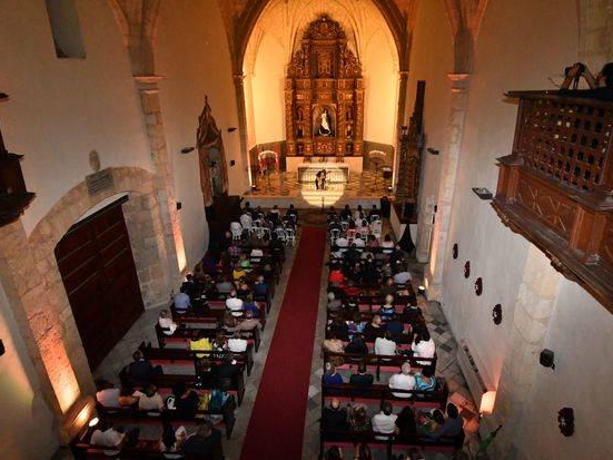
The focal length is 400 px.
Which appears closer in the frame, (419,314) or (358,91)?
(419,314)

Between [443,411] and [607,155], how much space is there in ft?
18.2

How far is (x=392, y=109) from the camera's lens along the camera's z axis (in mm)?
22562

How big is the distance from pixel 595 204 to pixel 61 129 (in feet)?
26.9

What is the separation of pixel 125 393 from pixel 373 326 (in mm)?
5253

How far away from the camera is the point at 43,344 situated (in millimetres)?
6590

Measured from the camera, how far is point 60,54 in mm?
7973

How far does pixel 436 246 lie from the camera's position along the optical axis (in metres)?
11.2

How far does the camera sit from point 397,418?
22.3 feet

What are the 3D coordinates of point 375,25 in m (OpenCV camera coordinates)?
(3.68, -10.95, 21.22)

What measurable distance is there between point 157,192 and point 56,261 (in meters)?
3.88

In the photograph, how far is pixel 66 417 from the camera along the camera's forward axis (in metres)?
7.06

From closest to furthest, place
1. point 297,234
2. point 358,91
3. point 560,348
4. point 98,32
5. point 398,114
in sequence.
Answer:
point 560,348 → point 98,32 → point 297,234 → point 398,114 → point 358,91

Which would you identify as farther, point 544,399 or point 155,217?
point 155,217

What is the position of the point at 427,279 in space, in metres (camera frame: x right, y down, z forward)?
(3.65, 1.47, 11.98)

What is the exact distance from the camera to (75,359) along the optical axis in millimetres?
7531

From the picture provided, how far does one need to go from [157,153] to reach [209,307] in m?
4.34

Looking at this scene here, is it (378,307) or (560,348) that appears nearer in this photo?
(560,348)

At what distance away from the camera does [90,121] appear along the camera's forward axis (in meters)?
8.12

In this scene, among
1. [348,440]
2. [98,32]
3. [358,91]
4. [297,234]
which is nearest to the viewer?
[348,440]

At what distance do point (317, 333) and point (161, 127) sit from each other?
681 centimetres

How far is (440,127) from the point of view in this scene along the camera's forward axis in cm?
1164

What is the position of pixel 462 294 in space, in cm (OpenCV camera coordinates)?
(368, 153, 944)
